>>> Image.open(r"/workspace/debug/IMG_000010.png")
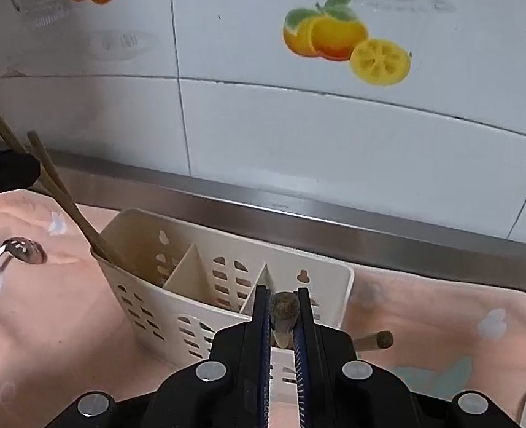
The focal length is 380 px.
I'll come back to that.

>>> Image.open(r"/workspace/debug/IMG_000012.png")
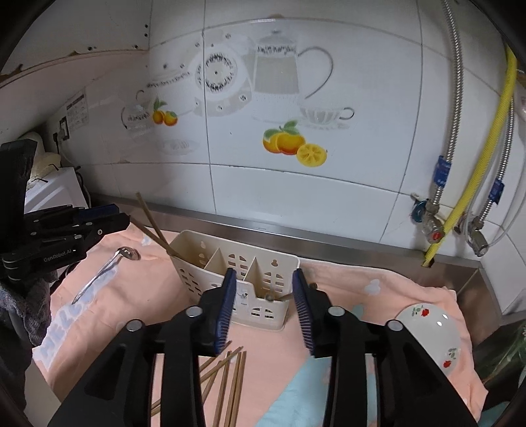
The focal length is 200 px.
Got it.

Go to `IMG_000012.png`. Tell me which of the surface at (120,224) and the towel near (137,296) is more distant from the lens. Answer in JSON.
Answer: {"estimate": "towel near (137,296)"}
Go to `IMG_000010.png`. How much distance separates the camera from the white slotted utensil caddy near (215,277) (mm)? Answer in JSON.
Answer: {"estimate_mm": 321}
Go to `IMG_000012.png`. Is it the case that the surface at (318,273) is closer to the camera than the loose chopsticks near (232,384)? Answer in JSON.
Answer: {"estimate": false}
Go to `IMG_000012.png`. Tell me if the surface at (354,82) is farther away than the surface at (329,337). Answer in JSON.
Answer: {"estimate": true}
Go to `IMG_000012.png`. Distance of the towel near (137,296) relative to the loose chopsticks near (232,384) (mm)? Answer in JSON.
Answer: {"estimate_mm": 270}
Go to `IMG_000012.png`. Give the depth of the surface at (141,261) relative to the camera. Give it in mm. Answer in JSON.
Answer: {"estimate_mm": 431}
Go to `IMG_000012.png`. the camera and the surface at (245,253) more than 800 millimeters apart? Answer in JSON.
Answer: {"estimate": false}
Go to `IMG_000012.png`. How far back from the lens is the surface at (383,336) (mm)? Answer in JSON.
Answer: {"estimate_mm": 61}
